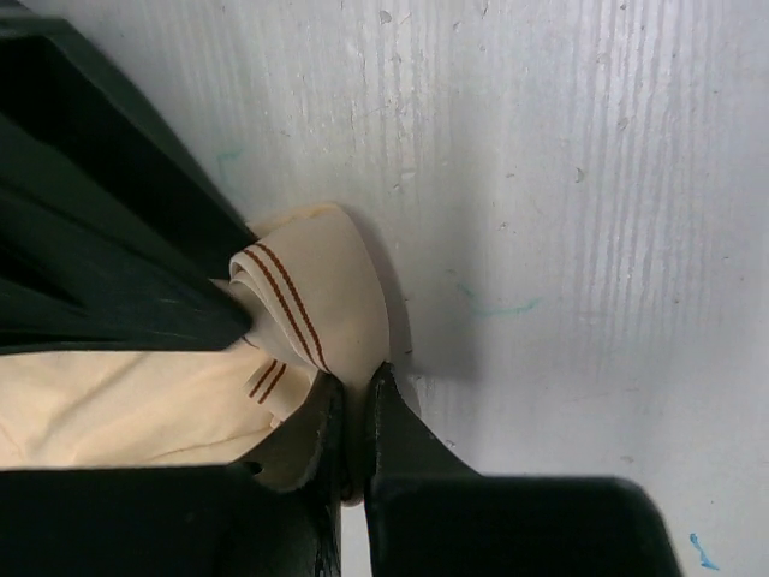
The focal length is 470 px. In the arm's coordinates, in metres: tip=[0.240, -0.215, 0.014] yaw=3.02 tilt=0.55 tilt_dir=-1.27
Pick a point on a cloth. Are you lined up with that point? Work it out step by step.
Cloth: at (76, 409)
Where the gripper would land: (371, 361)
Error right in the picture ≈ -0.119 m
Error up in the picture ≈ -0.034 m
Picture right, in the arm's axes = (cos(yaw), sin(yaw)) = (cos(3.02), sin(3.02)) = (-0.993, 0.121)
Picture up, in the arm's axes = (-sin(yaw), cos(yaw)) = (-0.121, -0.993)
Move = error right · picture right + error up · picture up = -0.119 · (-0.993, 0.121) + (-0.034) · (-0.121, -0.993) = (0.122, 0.019) m
Target = tip + move = (0.240, -0.215) + (0.122, 0.019) = (0.362, -0.196) m
Distance to move = √(0.122² + 0.019²) = 0.123 m
Lined up (within 0.02 m)? 0.123 ≥ 0.02, so no
